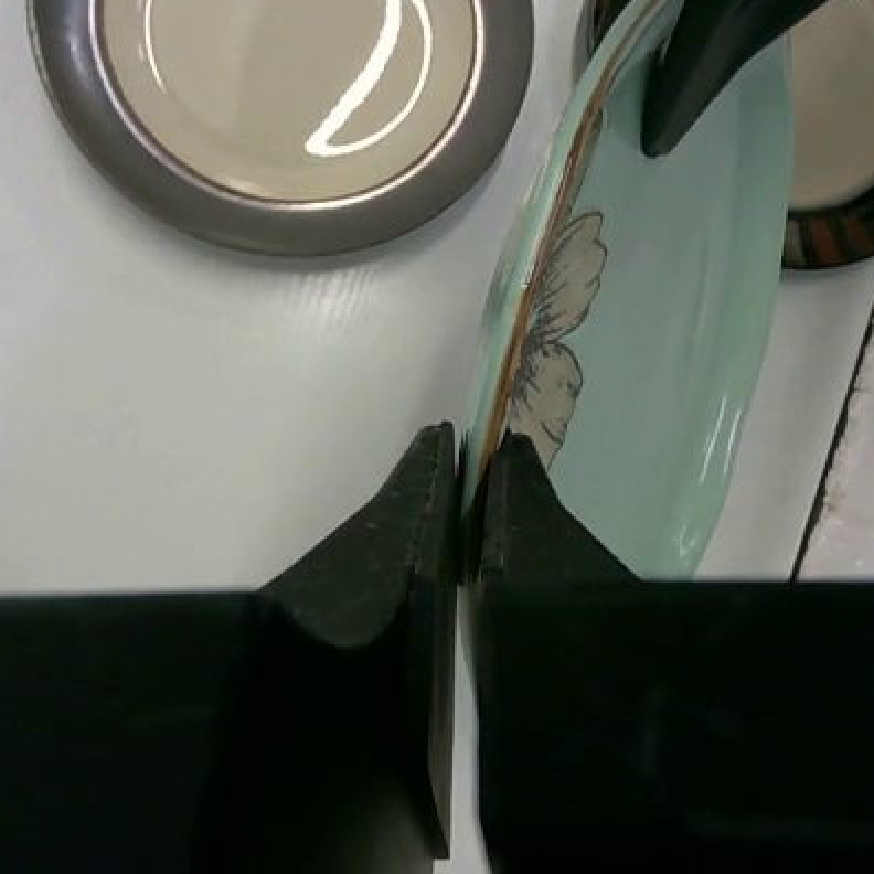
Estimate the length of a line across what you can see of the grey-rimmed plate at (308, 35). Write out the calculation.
Physical size ~ 22.0 cm
Opposite edges: (32, 35), (530, 35)
Size in the image = 530 - 32 = 498 px
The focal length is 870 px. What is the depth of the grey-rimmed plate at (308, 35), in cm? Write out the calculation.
Distance from the camera = focal length * physical size / size in the image = 870 * 22.0 / 498 = 38.4 cm
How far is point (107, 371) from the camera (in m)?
0.392
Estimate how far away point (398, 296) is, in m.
0.420
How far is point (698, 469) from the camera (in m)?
0.254
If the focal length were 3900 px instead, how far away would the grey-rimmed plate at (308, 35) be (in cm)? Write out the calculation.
Distance from the camera = focal length * physical size / size in the image = 3900 * 22.0 / 498 = 172.3 cm
